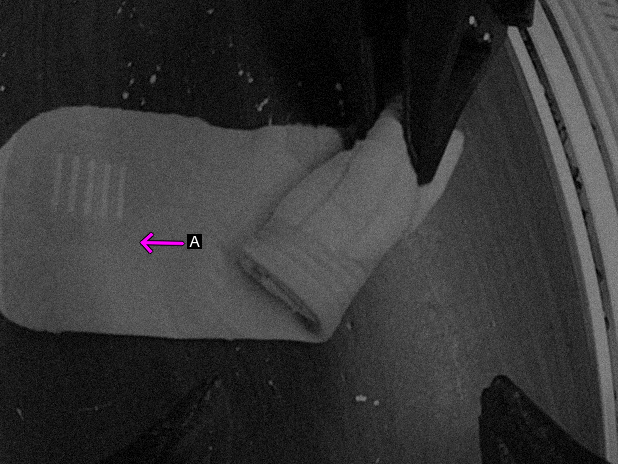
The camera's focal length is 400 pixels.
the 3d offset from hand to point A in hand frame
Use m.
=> Left 0.087m, up 0.009m, forward 0.061m.
